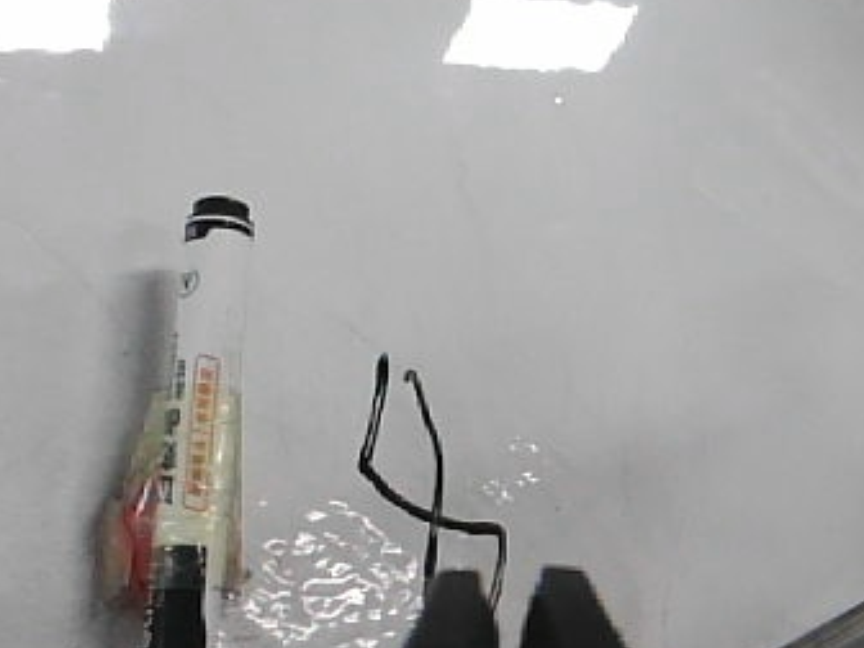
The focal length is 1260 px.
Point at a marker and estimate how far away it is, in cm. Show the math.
Pixel: (191, 546)
Edge pixels: (152, 521), (236, 533)
Size in the image = √((236 - 152)² + (533 - 521)²) = 85 px
Real size ≈ 1.9 cm
Depth = focal length × real size / size in the image = 1260 × 1.9 / 85 = 28.2 cm
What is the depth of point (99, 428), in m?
0.288
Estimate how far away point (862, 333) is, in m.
0.560
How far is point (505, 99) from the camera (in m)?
0.422
